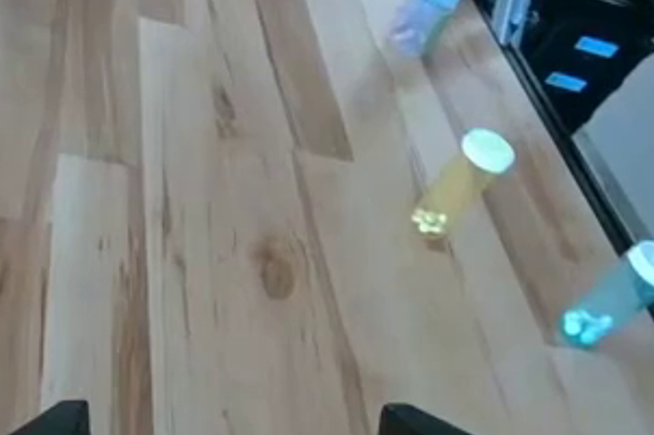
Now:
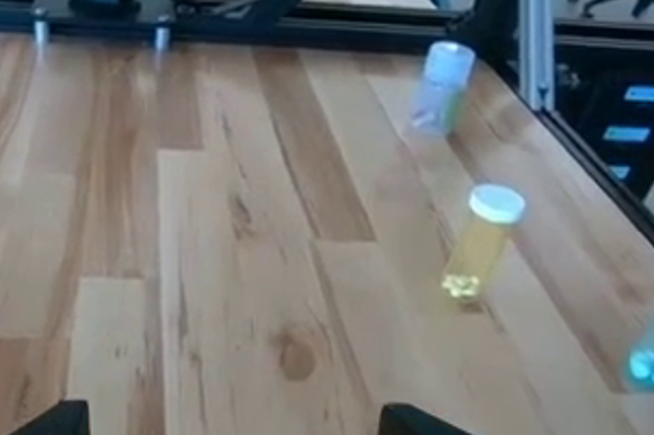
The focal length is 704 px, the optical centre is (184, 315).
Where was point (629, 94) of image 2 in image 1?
[579, 43]
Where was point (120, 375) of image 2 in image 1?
[103, 271]
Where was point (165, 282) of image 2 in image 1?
[148, 173]
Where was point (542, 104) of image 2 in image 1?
[510, 41]
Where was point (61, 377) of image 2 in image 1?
[42, 266]
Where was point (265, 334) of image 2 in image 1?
[247, 246]
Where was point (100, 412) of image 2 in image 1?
[84, 309]
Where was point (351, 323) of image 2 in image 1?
[328, 245]
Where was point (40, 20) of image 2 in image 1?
out of view
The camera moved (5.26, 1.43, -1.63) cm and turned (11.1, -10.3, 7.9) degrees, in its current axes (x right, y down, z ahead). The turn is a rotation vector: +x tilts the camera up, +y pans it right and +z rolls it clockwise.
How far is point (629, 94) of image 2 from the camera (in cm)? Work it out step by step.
In image 1: (579, 43)
Lens distortion: small
Corrected for the turn = (579, 43) rotated by (-11.1, 10.3, -7.9) degrees = (695, 106)
Disparity in x = 695 − 629 = 66 px
Pixels from centre = 695 − 184 = 511 px
Depth = (focal length × move right − pixels from centre × move ahead) / disparity = (704 × 5.26 − 511 × (-1.63)) / 66 = (3703.04 − (-832.93)) / 66 = 4535.97 / 66 = 68.7 cm
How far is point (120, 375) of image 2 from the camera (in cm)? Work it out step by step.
In image 1: (103, 271)
Lens distortion: small
Corrected for the turn = (103, 271) rotated by (-11.1, 10.3, -7.9) degrees = (234, 411)
Disparity in x = 234 − 120 = 114 px
Pixels from centre = 234 − 184 = 50 px
Depth = (focal length × move right − pixels from centre × move ahead) / disparity = (704 × 5.26 − 50 × (-1.63)) / 114 = (3703.04 − (-81.5)) / 114 = 3784.54 / 114 = 33.2 cm
